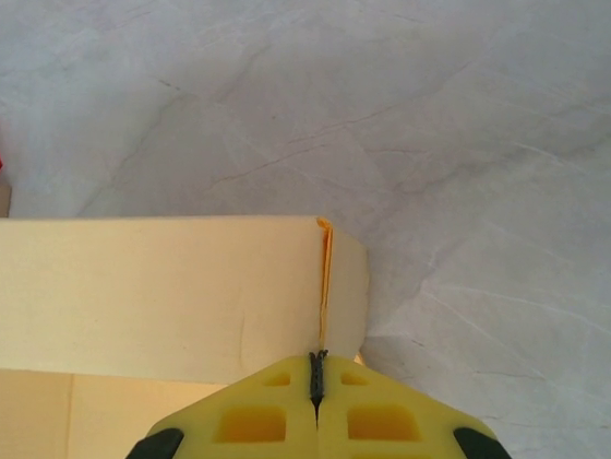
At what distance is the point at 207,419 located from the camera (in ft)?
0.218

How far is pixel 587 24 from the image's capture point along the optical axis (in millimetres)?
164

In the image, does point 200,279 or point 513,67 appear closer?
point 200,279

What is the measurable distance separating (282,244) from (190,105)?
0.173m

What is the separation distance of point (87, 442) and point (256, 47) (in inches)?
8.52

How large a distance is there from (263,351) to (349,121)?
0.441 ft

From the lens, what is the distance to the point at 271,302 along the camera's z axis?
0.096 m

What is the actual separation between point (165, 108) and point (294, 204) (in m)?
0.104

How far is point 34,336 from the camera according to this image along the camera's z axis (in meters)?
0.115

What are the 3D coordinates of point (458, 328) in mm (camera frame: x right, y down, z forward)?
(62, 40, 173)

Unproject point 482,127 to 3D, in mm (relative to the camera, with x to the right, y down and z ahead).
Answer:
(74, -43, 177)

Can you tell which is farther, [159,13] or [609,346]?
[159,13]

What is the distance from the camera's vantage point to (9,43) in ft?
1.039

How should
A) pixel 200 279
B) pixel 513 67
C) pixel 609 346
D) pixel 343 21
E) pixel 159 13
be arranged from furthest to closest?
pixel 159 13, pixel 343 21, pixel 513 67, pixel 609 346, pixel 200 279

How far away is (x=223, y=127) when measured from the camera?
230 millimetres

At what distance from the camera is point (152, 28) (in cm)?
25.9

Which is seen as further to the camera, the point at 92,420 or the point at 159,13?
the point at 159,13

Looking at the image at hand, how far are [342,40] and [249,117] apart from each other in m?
0.060

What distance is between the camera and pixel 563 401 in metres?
0.156

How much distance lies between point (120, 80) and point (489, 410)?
26.7 cm

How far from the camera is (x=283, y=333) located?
0.094 m

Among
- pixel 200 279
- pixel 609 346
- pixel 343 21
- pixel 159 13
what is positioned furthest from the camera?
pixel 159 13

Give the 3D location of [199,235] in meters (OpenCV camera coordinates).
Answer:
(-0.025, 0.001, 0.102)
